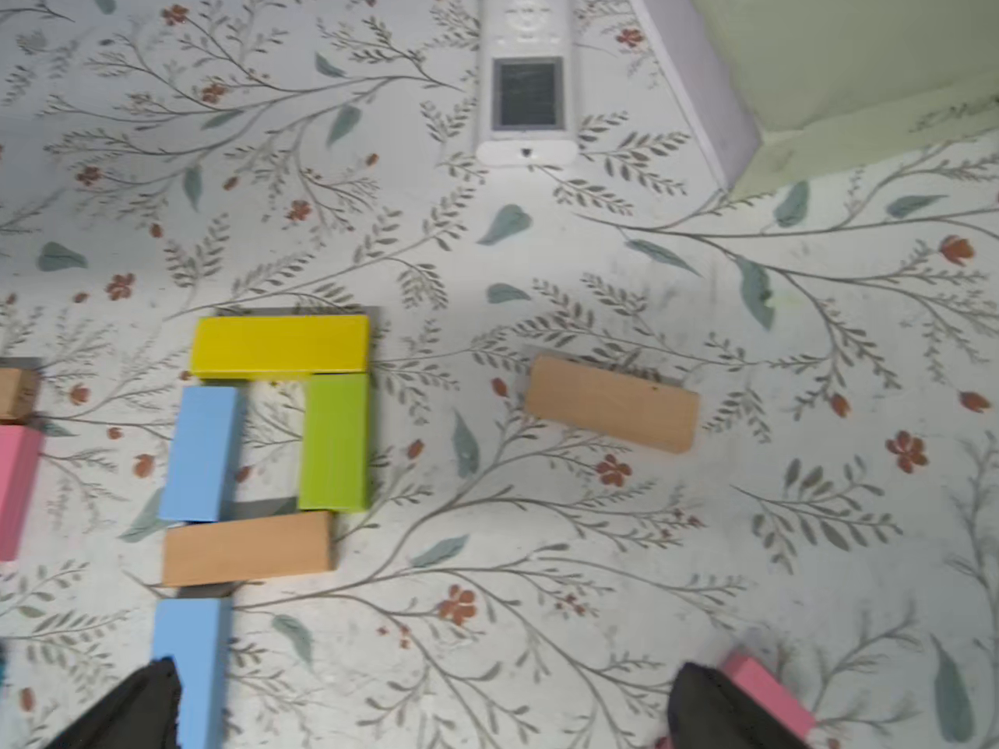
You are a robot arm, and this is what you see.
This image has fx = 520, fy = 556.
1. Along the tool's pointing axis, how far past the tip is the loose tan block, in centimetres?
15.0cm
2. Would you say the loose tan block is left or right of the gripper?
right
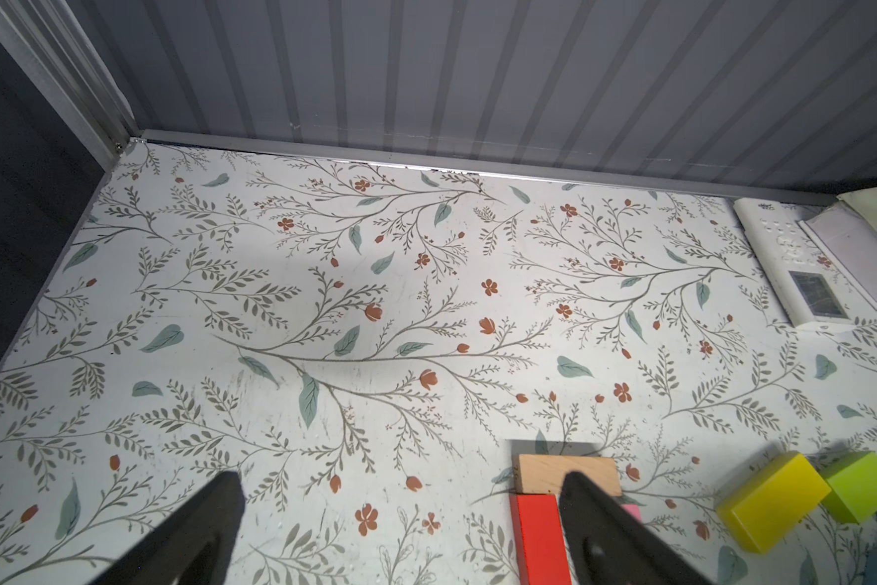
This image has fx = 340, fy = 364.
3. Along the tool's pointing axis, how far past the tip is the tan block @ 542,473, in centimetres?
10.1cm
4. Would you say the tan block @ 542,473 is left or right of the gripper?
right
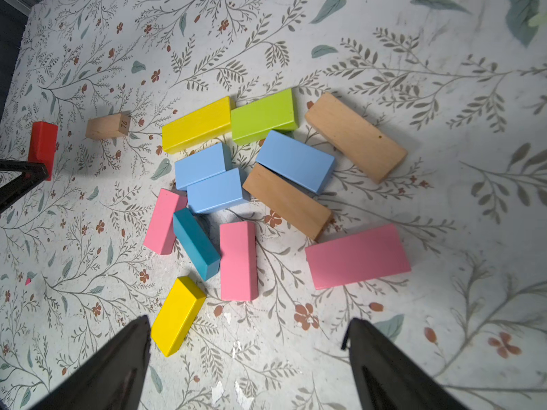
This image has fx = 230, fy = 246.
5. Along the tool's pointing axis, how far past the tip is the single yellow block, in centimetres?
8.2cm
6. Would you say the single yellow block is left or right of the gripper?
left
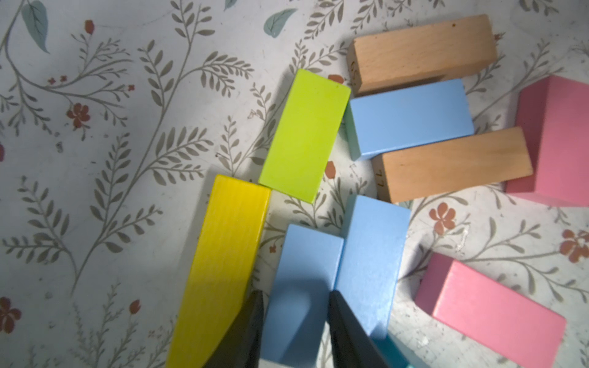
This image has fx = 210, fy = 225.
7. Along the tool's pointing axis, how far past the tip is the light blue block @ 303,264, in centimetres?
1.1cm
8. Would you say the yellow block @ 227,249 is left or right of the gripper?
left
